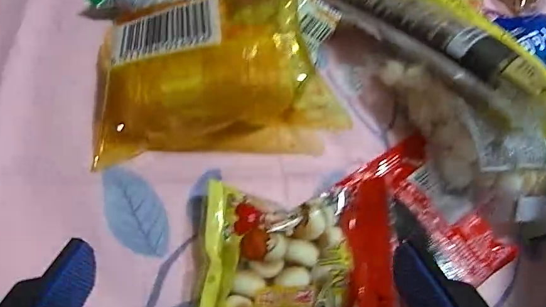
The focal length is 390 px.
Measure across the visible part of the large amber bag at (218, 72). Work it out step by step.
Real size ~ 9.3 cm
Endpoints: (101, 81), (313, 66)
Size in the image = sqrt((313 - 101)**2 + (81 - 66)**2) = 213 px
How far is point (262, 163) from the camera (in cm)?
17.4
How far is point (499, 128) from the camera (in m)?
0.130
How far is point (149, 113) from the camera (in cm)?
15.9
